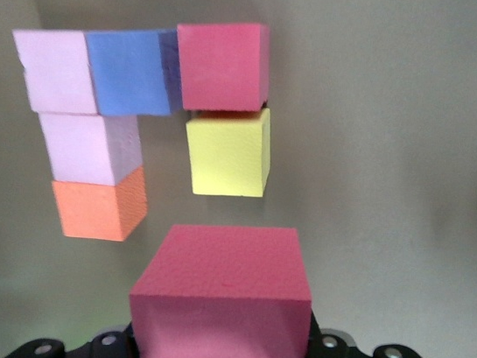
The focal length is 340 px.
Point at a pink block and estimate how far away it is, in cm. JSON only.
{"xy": [220, 301], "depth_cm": 10.8}
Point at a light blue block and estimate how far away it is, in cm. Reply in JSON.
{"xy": [135, 63], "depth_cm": 25.0}
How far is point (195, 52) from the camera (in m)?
0.24
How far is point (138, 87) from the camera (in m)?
0.26
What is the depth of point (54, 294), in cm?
44.7
